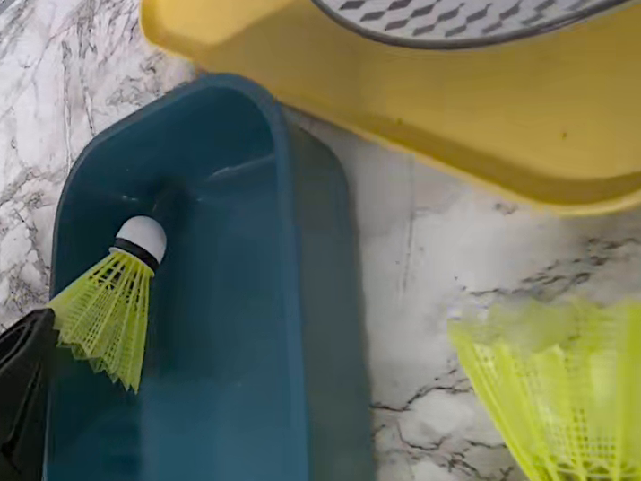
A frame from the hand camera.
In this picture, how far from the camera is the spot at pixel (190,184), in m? 0.341
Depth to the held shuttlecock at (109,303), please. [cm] 28.0
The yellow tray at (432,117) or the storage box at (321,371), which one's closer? storage box
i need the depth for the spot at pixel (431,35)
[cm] 23.8
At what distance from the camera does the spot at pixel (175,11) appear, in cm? 38.8
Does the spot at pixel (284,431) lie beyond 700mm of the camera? no
